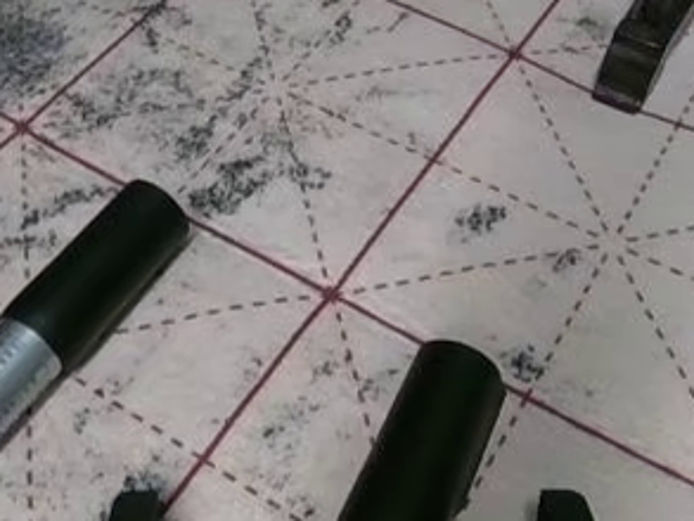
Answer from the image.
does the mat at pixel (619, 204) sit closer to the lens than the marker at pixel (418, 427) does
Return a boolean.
false
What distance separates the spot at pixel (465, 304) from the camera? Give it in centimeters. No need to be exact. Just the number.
22
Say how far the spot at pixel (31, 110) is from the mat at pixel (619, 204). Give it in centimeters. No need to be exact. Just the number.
16
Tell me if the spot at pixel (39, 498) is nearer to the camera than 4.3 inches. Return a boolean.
false
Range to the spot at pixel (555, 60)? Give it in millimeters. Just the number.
272
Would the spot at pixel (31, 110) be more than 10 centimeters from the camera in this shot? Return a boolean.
true
